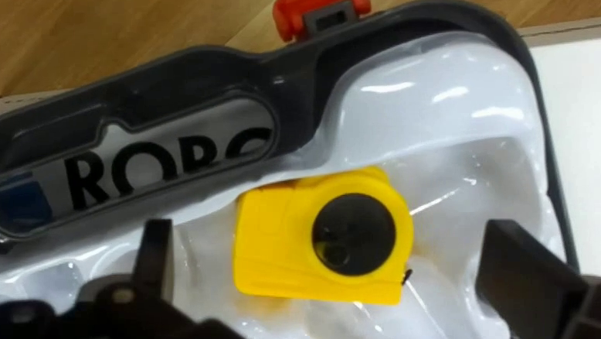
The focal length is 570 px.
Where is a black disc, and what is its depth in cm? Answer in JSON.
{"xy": [324, 237], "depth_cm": 20.9}
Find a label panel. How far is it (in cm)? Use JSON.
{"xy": [145, 164], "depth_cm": 24.5}
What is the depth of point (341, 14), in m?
0.196
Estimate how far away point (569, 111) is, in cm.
23.9
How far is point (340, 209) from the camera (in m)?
0.208
